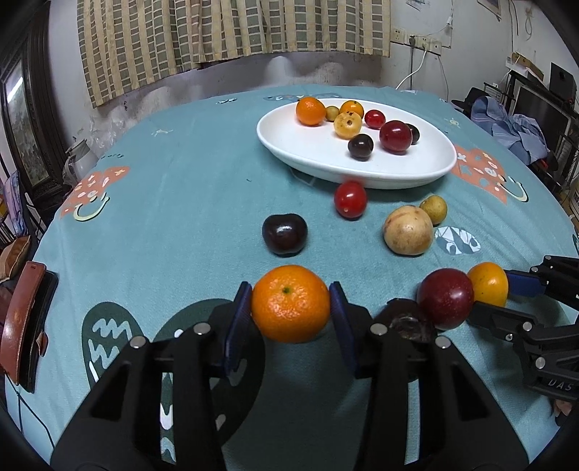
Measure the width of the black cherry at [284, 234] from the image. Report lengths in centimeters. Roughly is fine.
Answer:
Approx. 3 cm.
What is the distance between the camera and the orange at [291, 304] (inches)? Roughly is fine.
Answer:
Approx. 4 in.
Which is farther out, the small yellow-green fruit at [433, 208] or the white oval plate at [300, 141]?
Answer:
The white oval plate.
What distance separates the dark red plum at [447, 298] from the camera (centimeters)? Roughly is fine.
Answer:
Approx. 10 cm.
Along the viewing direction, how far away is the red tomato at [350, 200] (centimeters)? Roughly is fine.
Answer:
Approx. 17 cm.
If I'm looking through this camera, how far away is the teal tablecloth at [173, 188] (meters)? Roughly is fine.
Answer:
Approx. 0.22 m.
